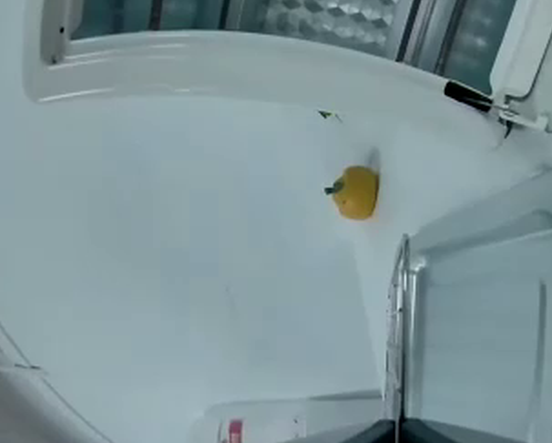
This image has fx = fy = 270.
Question: The surface at (297, 267) — depth?
Answer: 69 centimeters

Question: Find the depth of the surface at (520, 338).
Answer: 9 centimeters

Question: Does the camera see the surface at (520, 170) from a shorter distance than the surface at (423, 338)? True or false?
Answer: true

Question: i need the depth for the surface at (523, 139)
Answer: 11 centimeters

